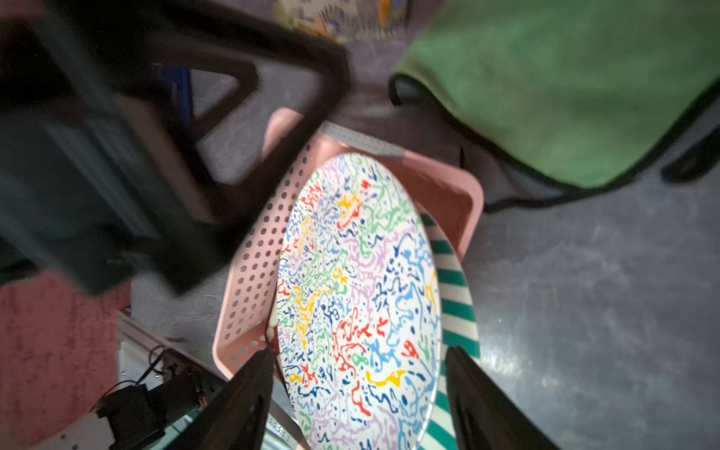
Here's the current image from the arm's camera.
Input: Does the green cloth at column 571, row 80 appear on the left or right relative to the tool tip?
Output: Right, I think.
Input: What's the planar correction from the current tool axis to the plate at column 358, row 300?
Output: The in-plane displacement from the gripper axis to the plate at column 358, row 300 amounts to 0.1 cm to the right and 6.0 cm down.
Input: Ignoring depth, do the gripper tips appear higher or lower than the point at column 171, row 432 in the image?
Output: The gripper tips are higher in the image.
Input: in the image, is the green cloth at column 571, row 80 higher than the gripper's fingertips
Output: Yes.
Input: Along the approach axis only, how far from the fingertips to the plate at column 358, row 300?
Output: Roughly 9.6 cm ahead of the tips.
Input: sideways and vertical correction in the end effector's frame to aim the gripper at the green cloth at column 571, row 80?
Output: It's 16.4 cm to the right and 9.1 cm up in the gripper's frame.
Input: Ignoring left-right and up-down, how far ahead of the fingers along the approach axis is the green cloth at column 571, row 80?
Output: 15.7 cm or so.
